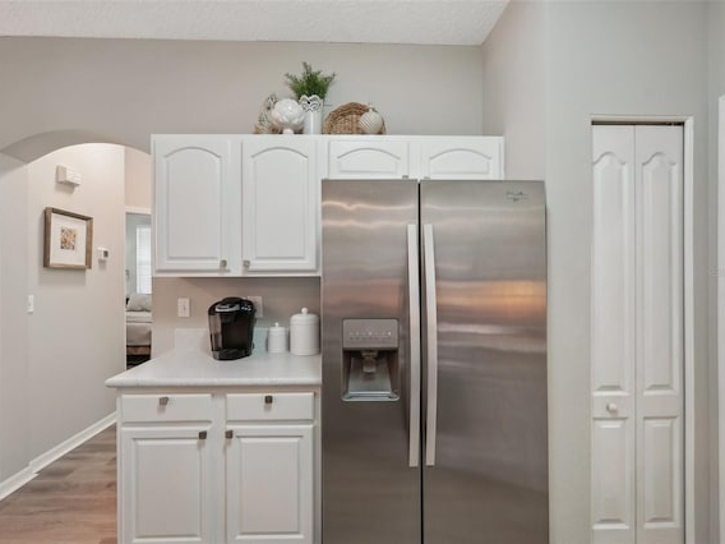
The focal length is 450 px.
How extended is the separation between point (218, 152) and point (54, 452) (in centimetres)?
265

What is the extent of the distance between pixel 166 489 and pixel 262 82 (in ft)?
7.55

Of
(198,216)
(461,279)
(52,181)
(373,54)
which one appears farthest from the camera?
(52,181)

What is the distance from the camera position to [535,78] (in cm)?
202

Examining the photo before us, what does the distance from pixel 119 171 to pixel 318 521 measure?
3.66 m

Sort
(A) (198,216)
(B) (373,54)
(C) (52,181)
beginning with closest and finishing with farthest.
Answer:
(A) (198,216) < (B) (373,54) < (C) (52,181)

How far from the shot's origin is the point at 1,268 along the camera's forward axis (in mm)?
2713

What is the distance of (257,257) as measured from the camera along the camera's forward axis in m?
2.37

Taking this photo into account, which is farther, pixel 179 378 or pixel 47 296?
pixel 47 296

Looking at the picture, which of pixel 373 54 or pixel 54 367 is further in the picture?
pixel 54 367

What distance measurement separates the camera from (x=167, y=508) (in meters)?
2.00

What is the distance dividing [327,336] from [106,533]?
5.70 ft

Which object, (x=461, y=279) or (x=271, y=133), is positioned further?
(x=271, y=133)

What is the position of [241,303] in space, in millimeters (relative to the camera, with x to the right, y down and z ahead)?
(-663, 172, 2431)

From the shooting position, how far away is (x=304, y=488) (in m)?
2.02

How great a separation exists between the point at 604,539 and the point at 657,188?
1532 mm

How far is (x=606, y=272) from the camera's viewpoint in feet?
6.42

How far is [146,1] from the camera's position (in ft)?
7.62

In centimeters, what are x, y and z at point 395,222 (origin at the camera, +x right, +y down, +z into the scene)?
(14, -21, 188)

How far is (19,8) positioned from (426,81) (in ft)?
7.59

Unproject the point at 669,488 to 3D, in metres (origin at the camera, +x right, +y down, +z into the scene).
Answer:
(1.32, 0.93, 1.96)

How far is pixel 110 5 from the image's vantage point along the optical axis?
7.70ft

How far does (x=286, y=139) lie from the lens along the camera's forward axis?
2378mm
